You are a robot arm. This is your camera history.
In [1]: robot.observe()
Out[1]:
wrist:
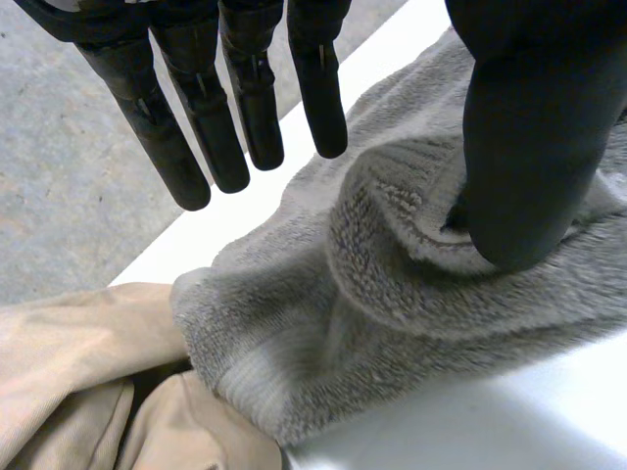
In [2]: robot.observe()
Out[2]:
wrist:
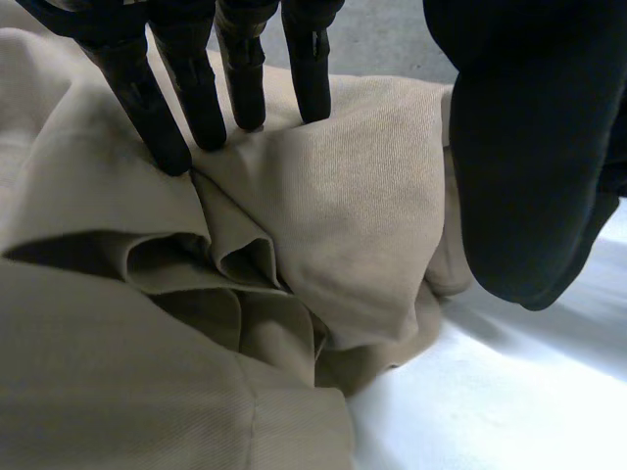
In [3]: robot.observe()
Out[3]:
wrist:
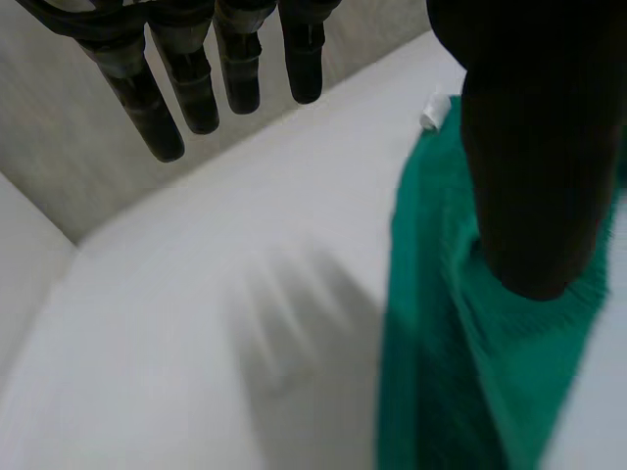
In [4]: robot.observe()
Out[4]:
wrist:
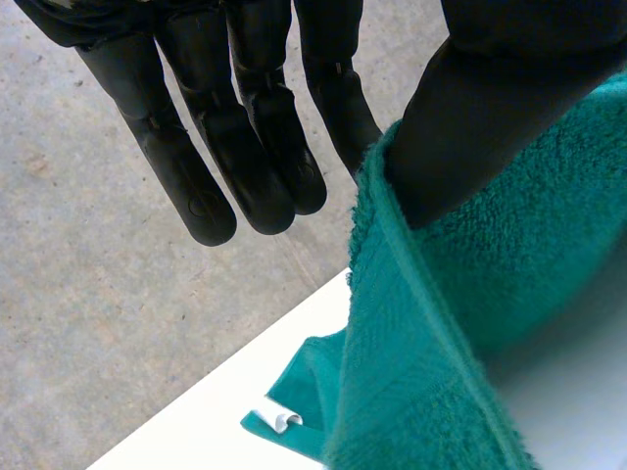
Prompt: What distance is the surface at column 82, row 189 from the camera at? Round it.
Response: 23 inches.

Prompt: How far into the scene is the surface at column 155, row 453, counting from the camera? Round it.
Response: 18 inches.

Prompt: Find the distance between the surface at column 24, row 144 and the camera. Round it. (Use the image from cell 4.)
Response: 22 inches.

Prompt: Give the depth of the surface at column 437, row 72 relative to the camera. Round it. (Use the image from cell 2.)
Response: 36 inches.

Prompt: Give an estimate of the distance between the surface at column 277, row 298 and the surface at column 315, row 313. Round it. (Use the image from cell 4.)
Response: 4 inches.

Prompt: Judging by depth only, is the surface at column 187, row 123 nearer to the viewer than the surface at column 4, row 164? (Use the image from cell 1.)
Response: No.

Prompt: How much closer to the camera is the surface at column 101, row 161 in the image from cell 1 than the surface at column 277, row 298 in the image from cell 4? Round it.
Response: 4 inches.

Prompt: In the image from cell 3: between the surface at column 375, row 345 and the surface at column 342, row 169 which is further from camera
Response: The surface at column 342, row 169.

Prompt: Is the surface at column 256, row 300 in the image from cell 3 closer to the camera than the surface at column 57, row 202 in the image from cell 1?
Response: Yes.

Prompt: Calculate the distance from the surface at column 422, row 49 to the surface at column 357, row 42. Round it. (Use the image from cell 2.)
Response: 7 inches.

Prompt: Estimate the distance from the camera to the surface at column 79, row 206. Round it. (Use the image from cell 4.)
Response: 23 inches.

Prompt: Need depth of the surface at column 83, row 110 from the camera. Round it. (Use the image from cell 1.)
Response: 21 inches.

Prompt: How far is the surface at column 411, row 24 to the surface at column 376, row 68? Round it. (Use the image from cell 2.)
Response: 5 inches.

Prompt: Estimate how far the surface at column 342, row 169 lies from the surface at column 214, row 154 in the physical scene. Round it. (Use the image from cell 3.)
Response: 15 inches.

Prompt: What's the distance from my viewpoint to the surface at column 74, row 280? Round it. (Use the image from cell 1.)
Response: 23 inches.

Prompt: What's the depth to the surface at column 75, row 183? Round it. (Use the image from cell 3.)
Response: 26 inches.

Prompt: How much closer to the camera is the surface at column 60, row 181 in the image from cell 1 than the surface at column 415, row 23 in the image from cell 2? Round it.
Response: 12 inches.

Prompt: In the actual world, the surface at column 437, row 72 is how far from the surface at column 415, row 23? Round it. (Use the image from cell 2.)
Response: 5 inches.

